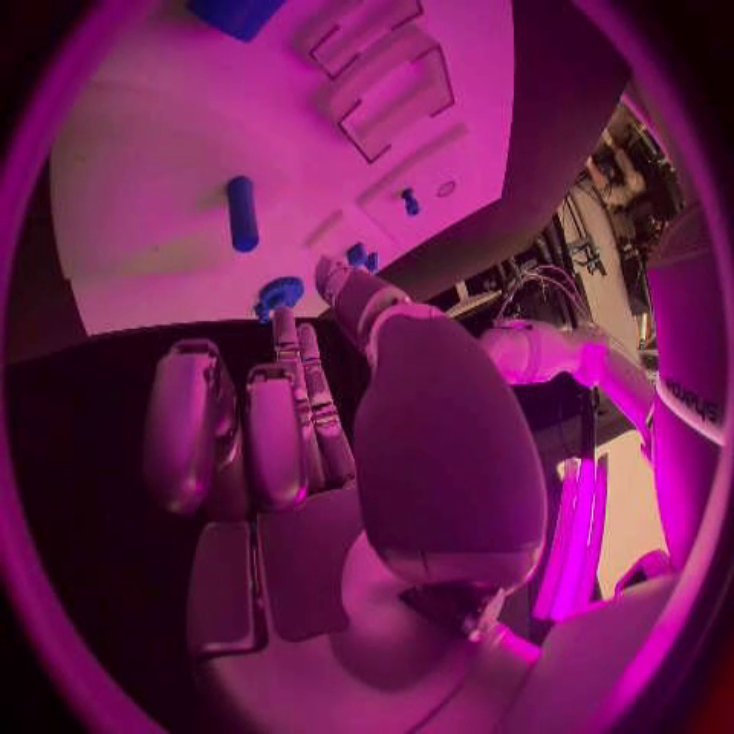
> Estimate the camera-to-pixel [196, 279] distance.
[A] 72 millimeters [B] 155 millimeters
[B]
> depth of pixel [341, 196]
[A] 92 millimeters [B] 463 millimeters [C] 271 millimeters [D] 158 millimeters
[D]
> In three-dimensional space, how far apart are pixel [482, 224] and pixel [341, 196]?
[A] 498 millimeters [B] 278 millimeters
[B]
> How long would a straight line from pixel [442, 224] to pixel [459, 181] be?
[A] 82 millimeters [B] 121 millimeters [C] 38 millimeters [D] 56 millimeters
[A]
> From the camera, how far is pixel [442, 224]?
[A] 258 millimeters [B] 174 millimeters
[A]
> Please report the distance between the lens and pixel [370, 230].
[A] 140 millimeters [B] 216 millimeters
[B]
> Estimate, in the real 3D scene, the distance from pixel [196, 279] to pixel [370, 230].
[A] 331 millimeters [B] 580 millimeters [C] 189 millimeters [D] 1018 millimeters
[C]
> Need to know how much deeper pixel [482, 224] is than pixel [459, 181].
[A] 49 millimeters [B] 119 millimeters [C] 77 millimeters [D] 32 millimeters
[B]
